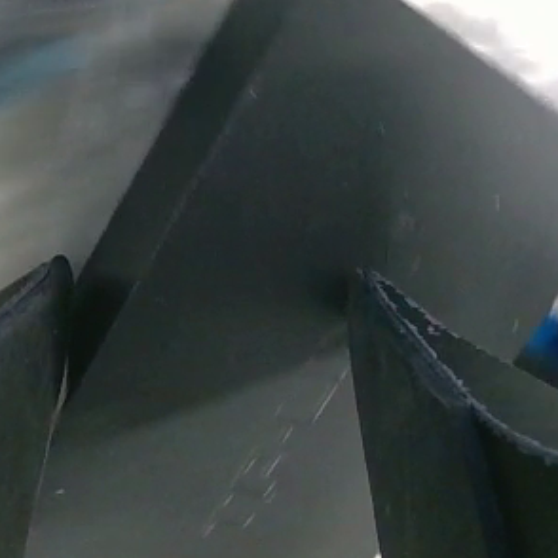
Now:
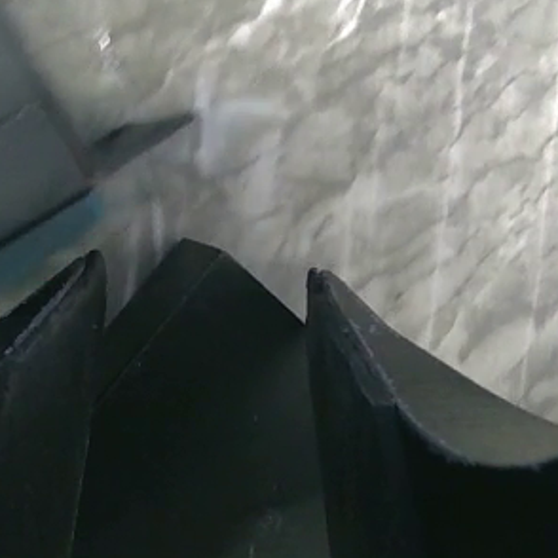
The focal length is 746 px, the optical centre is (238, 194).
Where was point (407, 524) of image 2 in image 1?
on the gripper
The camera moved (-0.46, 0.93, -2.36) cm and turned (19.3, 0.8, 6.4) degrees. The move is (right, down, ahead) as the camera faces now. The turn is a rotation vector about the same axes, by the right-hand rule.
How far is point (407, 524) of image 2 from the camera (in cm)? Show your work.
Same point in image 1: it moves with the camera, so can't triangulate
Depth by eye ~ 6.4 cm
